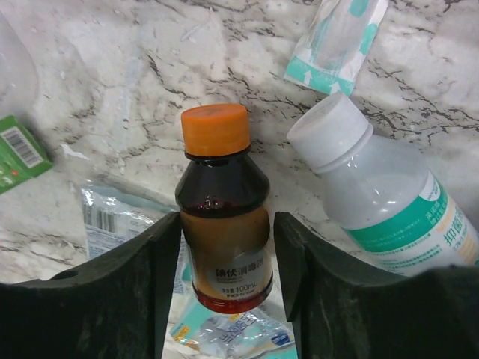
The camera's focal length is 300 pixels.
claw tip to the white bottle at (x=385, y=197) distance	2.9 in
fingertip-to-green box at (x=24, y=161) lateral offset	Left: 4.4 in
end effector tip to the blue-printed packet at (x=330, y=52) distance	3.5 in
